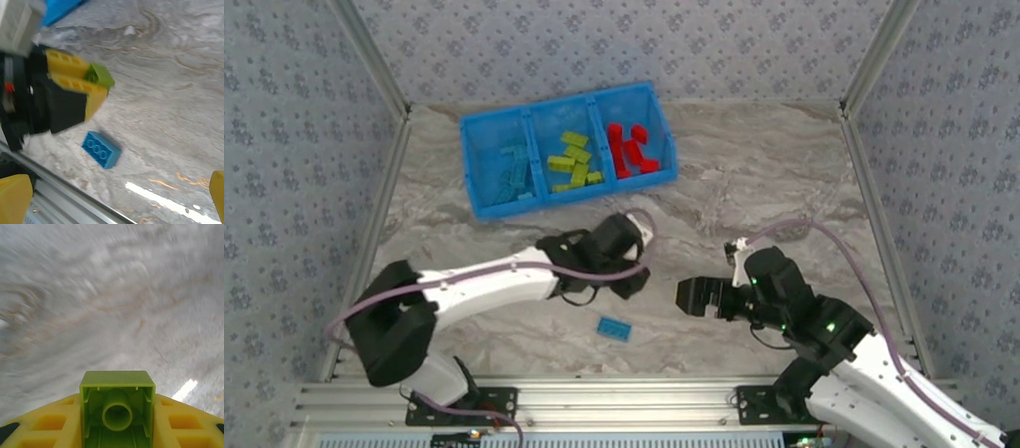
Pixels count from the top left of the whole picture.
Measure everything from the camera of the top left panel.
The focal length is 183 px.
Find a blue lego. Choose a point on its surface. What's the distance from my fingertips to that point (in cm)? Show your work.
Where the fingertips would meet: at (120, 181), depth ≈ 9.3 cm
Blue lego: at (101, 149), depth ≈ 28.3 cm
Forward = object depth - fingertip depth = 28.3 - 9.3 = 19.0 cm
Right of the fingertips ≈ -2.8 cm
Down from the fingertips ≈ 2.3 cm
Distance = √(forward² + right² + down²) = √(19.0² + (-2.8)² + 2.3²) = 19.3 cm
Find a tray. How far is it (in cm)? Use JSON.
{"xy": [59, 8], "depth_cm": 40.9}
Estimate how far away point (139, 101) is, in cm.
28.1
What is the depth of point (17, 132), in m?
0.149
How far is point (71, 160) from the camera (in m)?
0.351
